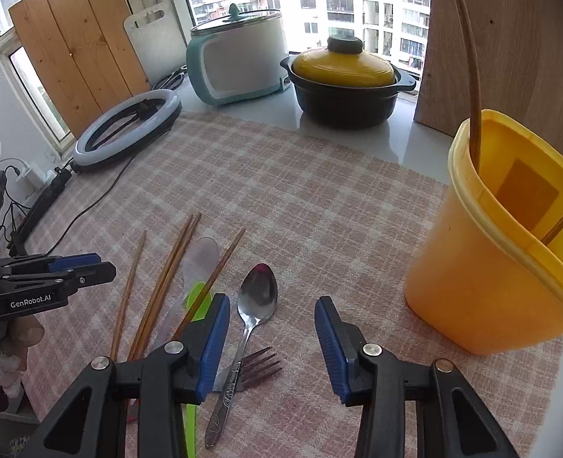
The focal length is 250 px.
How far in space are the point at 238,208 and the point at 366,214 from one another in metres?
0.134

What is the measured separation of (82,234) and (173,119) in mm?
255

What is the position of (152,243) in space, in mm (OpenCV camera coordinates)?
(-144, 16, 257)

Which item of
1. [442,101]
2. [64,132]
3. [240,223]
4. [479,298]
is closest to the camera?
[479,298]

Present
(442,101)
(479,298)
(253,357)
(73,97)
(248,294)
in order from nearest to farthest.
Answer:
(479,298), (253,357), (248,294), (442,101), (73,97)

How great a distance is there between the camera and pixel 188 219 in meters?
0.268

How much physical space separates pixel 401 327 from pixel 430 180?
180 millimetres

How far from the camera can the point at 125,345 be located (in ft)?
0.631

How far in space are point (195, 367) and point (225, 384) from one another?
0.127 metres

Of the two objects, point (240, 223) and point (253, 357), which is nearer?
point (253, 357)

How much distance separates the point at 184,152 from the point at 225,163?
0.083m

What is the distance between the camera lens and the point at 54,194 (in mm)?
336

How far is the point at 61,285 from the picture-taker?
0.410 feet

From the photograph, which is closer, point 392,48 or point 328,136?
point 328,136

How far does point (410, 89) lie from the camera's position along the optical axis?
0.260 m

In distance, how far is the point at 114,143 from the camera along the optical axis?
33.5 cm

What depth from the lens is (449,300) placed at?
133 millimetres

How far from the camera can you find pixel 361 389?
6.4cm

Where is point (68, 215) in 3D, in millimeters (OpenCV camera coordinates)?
(-352, -25, 310)

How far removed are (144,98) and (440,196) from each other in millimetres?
596

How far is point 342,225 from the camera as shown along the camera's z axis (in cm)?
24.3

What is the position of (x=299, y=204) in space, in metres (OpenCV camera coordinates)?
(0.019, -0.025, 0.262)
